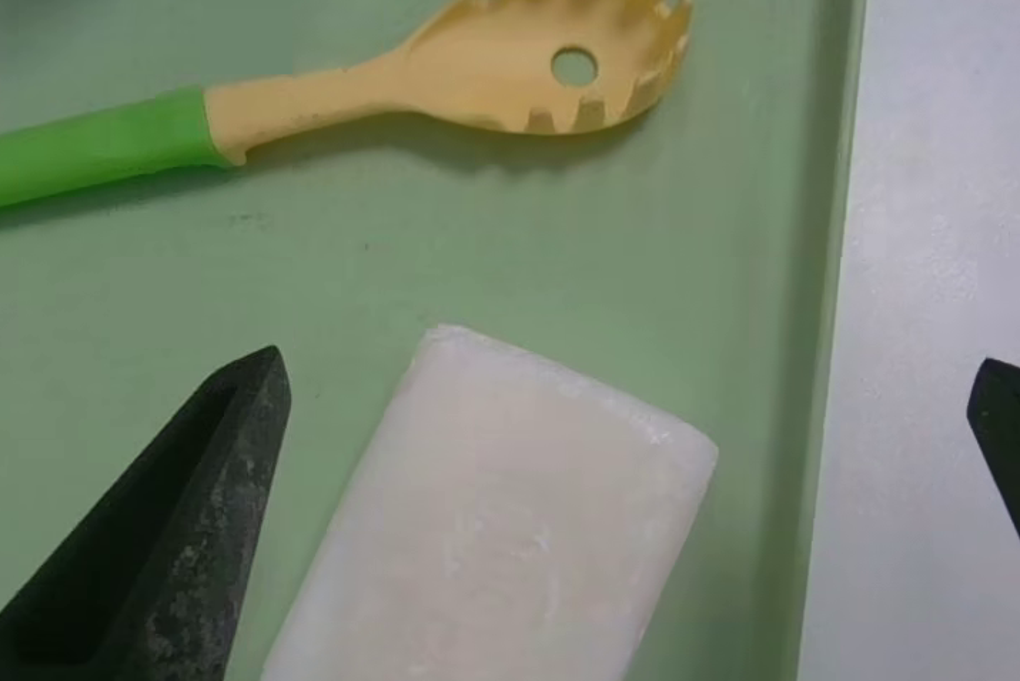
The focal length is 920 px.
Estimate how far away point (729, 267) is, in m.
0.192
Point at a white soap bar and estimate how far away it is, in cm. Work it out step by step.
Location: (448, 660)
Edges: (328, 529), (628, 663)
Span in the image = sqrt((628 - 328)**2 + (663 - 529)**2) = 329 px
Real span ~ 5.8 cm
Distance = focal length * real span / span in the image = 920 * 5.8 / 329 = 16.2 cm
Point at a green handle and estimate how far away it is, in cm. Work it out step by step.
Location: (139, 139)
Edges: (31, 127), (45, 195)
Span in the image = sqrt((45 - 31)**2 + (195 - 127)**2) = 69 px
Real span ~ 1.4 cm
Distance = focal length * real span / span in the image = 920 * 1.4 / 69 = 18.7 cm
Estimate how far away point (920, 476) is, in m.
0.188
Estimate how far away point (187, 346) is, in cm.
19.3
